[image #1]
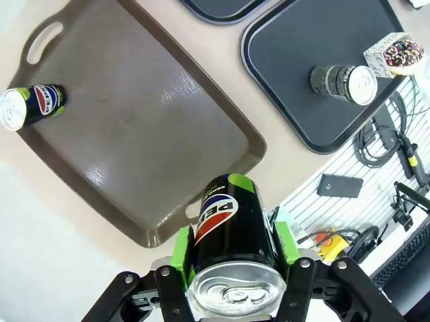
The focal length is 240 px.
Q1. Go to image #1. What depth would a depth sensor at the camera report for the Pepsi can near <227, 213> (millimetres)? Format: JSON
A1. {"estimate_mm": 135}

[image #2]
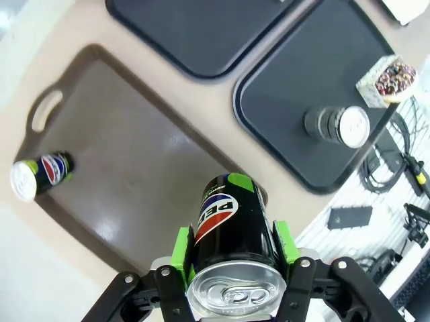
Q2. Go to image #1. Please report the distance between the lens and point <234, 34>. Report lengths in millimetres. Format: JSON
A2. {"estimate_mm": 329}

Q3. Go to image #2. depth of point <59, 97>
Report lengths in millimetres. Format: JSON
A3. {"estimate_mm": 335}

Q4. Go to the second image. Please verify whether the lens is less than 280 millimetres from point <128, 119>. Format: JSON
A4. {"estimate": false}

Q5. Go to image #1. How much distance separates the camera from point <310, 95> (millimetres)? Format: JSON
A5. {"estimate_mm": 375}

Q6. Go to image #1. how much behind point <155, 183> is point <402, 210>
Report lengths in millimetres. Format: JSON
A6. {"estimate_mm": 270}

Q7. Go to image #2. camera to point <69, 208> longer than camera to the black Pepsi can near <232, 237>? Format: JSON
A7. {"estimate": true}

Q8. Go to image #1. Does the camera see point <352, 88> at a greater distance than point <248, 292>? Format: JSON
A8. {"estimate": true}

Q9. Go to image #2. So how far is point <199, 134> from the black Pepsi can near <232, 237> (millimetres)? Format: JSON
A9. {"estimate_mm": 277}

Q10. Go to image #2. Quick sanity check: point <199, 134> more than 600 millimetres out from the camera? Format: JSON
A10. {"estimate": false}

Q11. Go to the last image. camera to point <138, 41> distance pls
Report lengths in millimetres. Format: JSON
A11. {"estimate_mm": 336}

